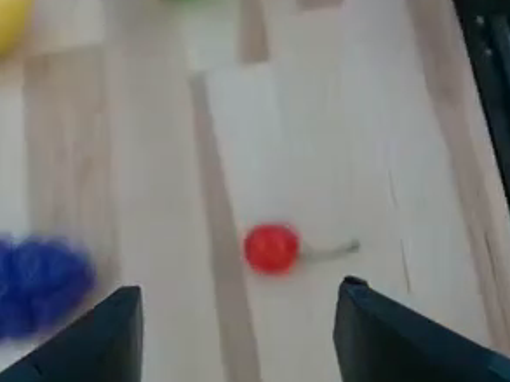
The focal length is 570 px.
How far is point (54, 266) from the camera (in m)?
0.249
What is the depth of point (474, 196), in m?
0.267
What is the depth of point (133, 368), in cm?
9.4
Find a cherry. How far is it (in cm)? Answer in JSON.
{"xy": [270, 246], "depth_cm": 25.2}
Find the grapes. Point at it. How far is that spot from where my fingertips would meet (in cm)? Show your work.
Where the fingertips would meet: at (235, 308), depth ≈ 11.0 cm
Grapes: at (20, 283), depth ≈ 24.0 cm
Forward = object depth − fingertip depth = 24.0 − 11.0 = 13.0 cm
Right of the fingertips ≈ -8.0 cm
Down from the fingertips ≈ 1.2 cm
Straight-line distance = √(forward² + right² + down²) = √(13.0² + (-8.0)² + 1.2²) = 15.3 cm
